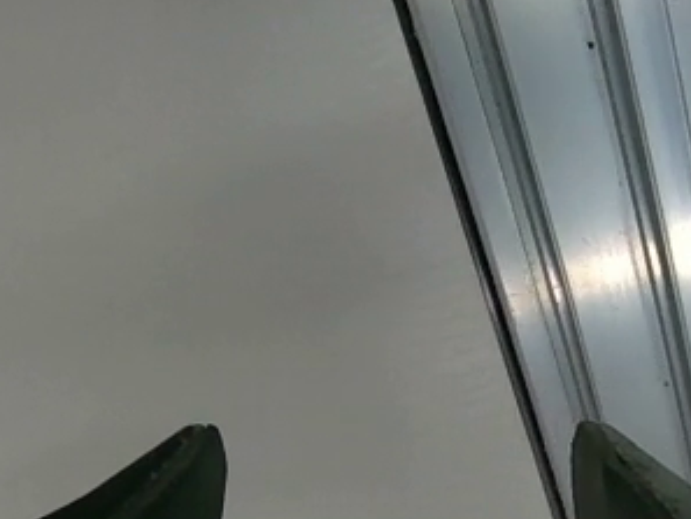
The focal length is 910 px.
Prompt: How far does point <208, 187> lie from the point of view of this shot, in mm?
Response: Its depth is about 252 millimetres.

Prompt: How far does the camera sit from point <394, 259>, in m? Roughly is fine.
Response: 0.26 metres from the camera.

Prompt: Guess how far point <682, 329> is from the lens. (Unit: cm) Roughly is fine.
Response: It's roughly 26 centimetres from the lens.

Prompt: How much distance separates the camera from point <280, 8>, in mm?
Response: About 232 millimetres.

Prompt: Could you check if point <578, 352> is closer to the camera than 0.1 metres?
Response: no

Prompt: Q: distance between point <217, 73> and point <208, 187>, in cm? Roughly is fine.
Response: They're about 3 centimetres apart.

